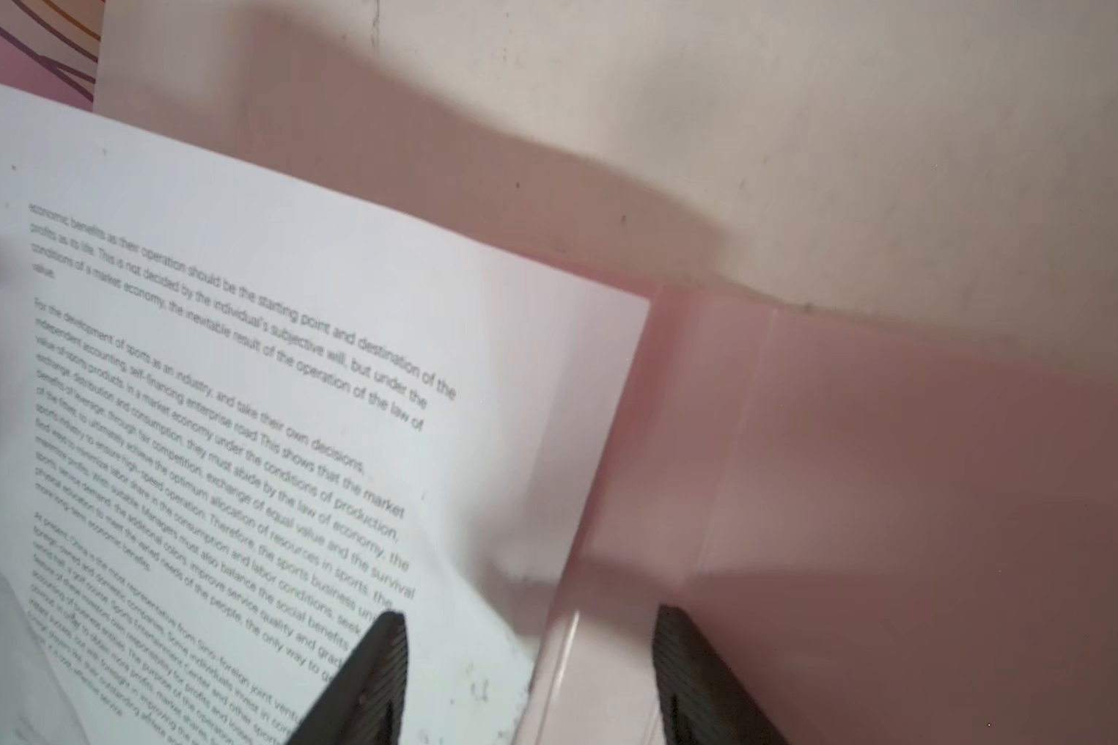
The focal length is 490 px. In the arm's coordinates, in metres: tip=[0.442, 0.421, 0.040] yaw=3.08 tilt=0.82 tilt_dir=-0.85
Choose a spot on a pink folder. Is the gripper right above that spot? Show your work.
Pink folder: pixel (911, 526)
Spot straight below the gripper: (568, 606)
Error right in the image ≈ 0.061 m
Error up in the image ≈ 0.025 m
Image right, in the arm's axes = (cos(yaw), sin(yaw)) = (cos(3.08), sin(3.08)) = (-0.998, 0.062)
Image up, in the arm's axes = (-sin(yaw), cos(yaw)) = (-0.062, -0.998)
Move = error right * image right + error up * image up = 0.061 * (-0.998, 0.062) + 0.025 * (-0.062, -0.998) = (-0.062, -0.021) m
Goal = tip + move = (0.442, 0.421) + (-0.062, -0.021) = (0.380, 0.400) m
Distance to move = sqrt((-0.062)^2 + (-0.021)^2) = 0.065 m
Lined up (within 0.02 m)? 0.065 >= 0.02, so no
